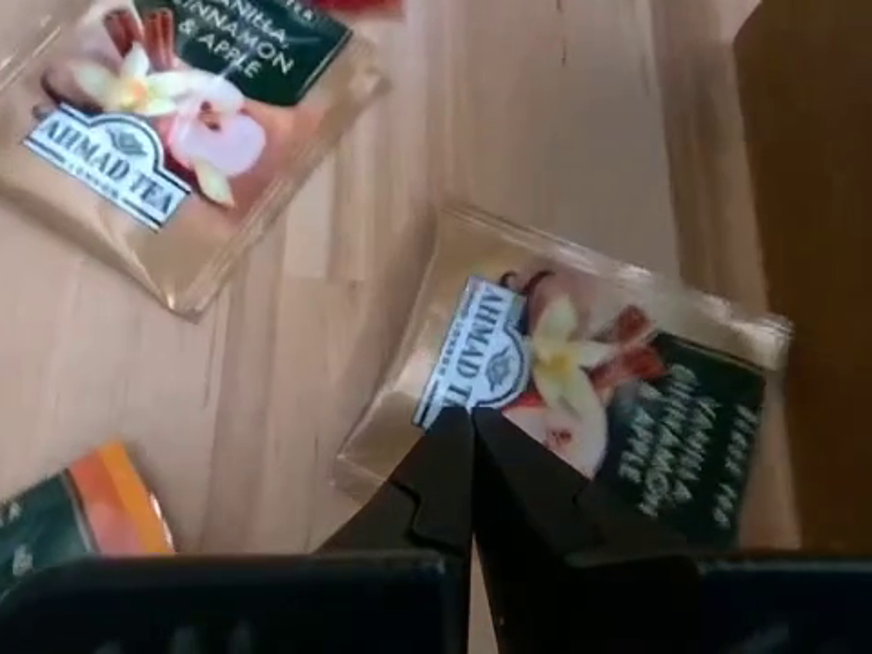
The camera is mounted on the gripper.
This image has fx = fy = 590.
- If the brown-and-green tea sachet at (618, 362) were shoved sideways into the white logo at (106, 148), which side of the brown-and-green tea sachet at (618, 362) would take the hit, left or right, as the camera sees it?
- Left.
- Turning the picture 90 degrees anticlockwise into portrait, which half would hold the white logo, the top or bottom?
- Bottom.
